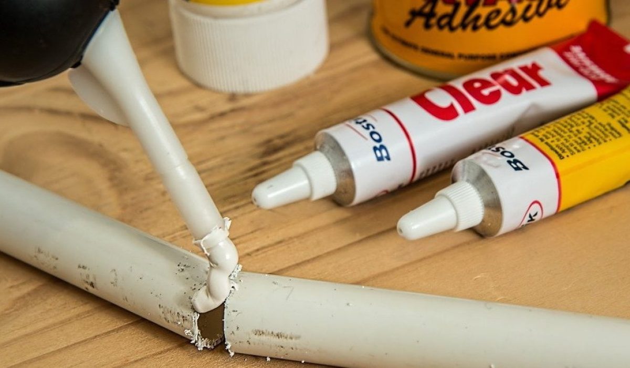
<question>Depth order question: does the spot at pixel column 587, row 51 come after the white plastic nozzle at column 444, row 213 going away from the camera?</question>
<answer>yes</answer>
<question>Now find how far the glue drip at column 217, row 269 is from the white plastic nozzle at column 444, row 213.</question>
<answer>around 59 millimeters</answer>
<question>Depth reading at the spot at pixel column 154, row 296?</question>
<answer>around 286 millimeters</answer>
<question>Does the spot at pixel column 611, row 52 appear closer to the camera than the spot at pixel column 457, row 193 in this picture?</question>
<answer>no</answer>
